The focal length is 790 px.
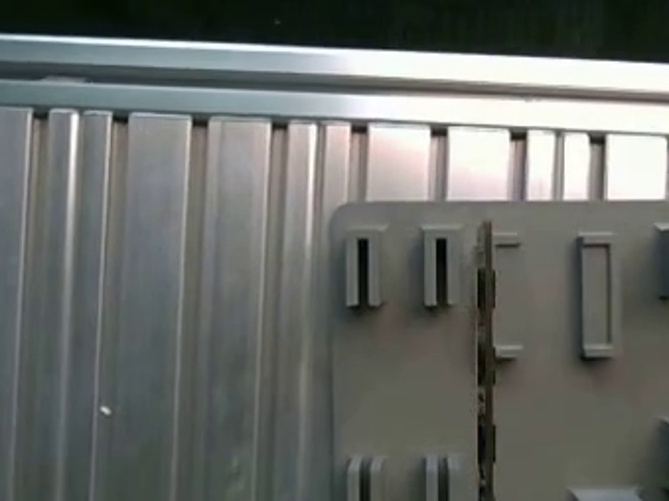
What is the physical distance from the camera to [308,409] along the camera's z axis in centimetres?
38.9

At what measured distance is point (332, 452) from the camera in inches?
15.09

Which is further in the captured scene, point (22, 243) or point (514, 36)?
point (514, 36)

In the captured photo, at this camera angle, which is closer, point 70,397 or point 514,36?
point 70,397

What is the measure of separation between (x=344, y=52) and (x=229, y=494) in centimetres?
22.5

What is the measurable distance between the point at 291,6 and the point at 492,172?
3.006ft

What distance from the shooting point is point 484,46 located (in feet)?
3.91

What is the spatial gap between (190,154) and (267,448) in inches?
5.90

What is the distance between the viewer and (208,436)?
15.52 inches

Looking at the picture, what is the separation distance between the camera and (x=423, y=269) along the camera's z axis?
378 mm

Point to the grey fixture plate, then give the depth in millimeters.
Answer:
(399, 395), 379 millimeters

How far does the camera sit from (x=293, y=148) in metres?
0.39

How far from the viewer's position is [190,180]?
1.306 ft

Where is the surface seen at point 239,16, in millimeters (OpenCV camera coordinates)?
(-143, -360, 1229)

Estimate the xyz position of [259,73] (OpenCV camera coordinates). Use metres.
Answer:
(-0.036, -0.088, 0.395)

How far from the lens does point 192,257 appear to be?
0.40 meters

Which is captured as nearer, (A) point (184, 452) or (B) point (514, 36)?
(A) point (184, 452)

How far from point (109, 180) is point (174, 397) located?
11.2 centimetres
